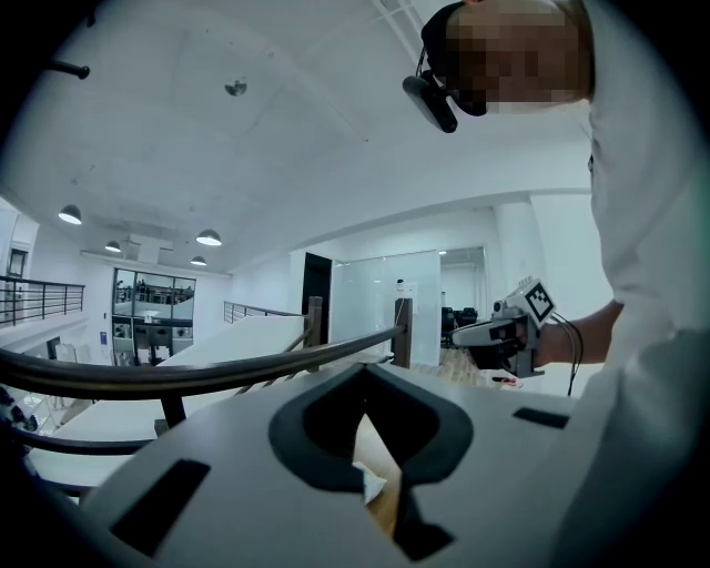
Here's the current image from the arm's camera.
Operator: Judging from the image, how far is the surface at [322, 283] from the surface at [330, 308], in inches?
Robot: approximately 27.3 in
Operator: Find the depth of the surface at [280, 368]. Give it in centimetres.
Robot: approximately 51.1 cm
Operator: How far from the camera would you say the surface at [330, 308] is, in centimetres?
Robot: approximately 428.4 cm
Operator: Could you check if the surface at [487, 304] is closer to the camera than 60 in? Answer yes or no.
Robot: no
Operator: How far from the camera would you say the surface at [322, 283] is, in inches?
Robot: approximately 167.2 in
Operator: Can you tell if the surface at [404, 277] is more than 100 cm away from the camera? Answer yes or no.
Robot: yes
